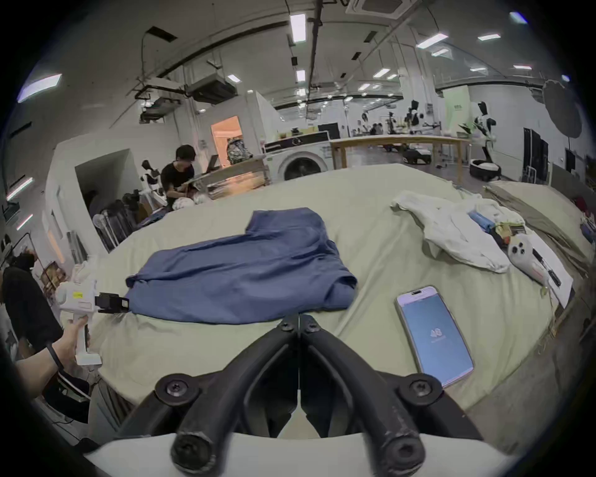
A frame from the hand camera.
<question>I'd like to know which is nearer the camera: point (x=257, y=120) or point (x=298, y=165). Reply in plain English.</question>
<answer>Looks like point (x=298, y=165).</answer>
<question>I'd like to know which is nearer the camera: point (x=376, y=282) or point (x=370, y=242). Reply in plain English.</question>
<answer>Looks like point (x=376, y=282).</answer>
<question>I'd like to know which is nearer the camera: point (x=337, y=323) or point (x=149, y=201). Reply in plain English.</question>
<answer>Looks like point (x=337, y=323).</answer>
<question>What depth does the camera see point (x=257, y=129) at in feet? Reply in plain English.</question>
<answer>Point (x=257, y=129) sits about 18.0 feet away.</answer>
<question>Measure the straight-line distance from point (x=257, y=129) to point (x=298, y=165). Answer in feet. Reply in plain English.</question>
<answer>They're about 17.5 feet apart.</answer>
